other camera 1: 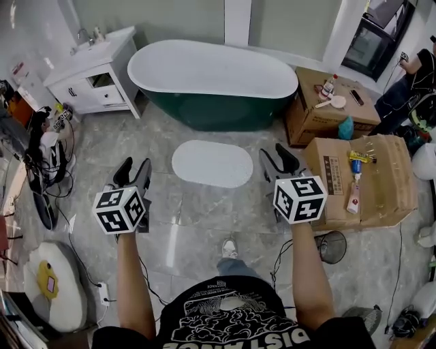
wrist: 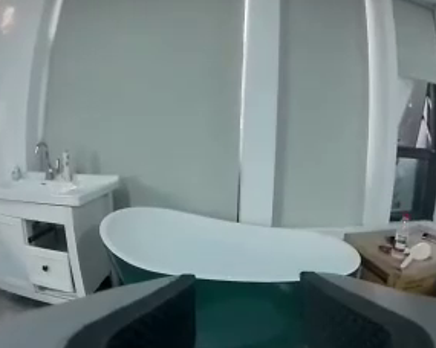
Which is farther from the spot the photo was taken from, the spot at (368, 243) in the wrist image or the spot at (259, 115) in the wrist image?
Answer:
The spot at (259, 115) in the wrist image
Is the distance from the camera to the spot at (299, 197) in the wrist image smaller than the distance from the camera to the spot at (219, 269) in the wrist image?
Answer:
No
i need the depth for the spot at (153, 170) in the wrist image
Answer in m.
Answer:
Approx. 1.64 m
